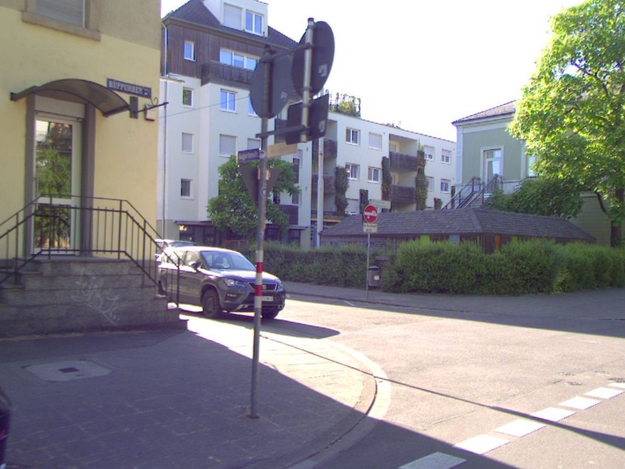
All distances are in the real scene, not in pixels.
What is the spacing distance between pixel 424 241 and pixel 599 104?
43.4 feet

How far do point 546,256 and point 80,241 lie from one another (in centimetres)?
1592

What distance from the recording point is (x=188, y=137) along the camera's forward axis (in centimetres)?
3720

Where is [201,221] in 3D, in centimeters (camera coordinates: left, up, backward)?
(717, 80, -3735)

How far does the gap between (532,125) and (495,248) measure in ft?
39.4

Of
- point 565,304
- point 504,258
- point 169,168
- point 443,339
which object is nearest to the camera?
point 443,339

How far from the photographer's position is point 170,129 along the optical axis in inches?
1424

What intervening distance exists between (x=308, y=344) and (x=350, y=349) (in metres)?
0.65

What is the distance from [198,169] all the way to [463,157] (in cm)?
1769

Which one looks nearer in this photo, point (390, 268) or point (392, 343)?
point (392, 343)

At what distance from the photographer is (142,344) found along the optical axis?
7612 mm

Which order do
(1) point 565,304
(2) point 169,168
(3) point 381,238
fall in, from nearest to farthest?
1. (1) point 565,304
2. (3) point 381,238
3. (2) point 169,168

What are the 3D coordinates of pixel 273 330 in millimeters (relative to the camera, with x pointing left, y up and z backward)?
(720, -1680, -10695)

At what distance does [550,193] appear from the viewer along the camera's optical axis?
29.7 metres

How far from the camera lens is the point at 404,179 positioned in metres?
57.3

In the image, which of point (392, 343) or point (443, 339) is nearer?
point (392, 343)

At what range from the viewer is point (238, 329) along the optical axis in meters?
10.1

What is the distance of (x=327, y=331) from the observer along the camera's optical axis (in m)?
11.3

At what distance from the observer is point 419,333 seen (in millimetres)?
11260

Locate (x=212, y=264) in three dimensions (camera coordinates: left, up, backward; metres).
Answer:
(2.28, -0.67, -13.23)

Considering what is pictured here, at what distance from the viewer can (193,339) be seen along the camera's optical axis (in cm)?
832

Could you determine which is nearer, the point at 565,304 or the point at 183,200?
the point at 565,304

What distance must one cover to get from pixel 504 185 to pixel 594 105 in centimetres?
1035
